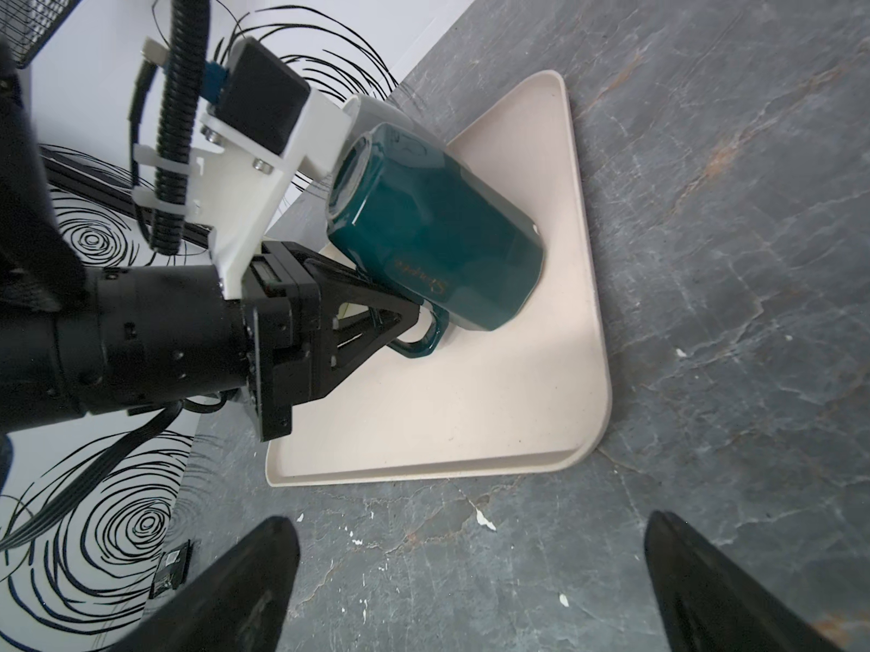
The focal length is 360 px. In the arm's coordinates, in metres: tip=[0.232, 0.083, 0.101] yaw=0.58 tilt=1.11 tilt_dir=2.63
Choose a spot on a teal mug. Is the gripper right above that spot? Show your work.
Teal mug: at (440, 237)
Going straight down, the gripper lands at: (621, 528)
Error right in the picture: about -0.041 m
Error up in the picture: about 0.122 m
Picture right, in the arm's axes = (cos(yaw), sin(yaw)) = (cos(0.58), sin(0.58)) = (0.836, 0.548)
Picture up, in the arm's axes = (-sin(yaw), cos(yaw)) = (-0.548, 0.836)
Move = error right * picture right + error up * picture up = -0.041 * (0.836, 0.548) + 0.122 * (-0.548, 0.836) = (-0.101, 0.080) m
Goal = tip + move = (0.232, 0.083) + (-0.101, 0.080) = (0.131, 0.163) m
Distance to move = sqrt((-0.101)^2 + 0.080^2) = 0.129 m
Lined up (within 0.02 m)? 0.129 >= 0.02, so no
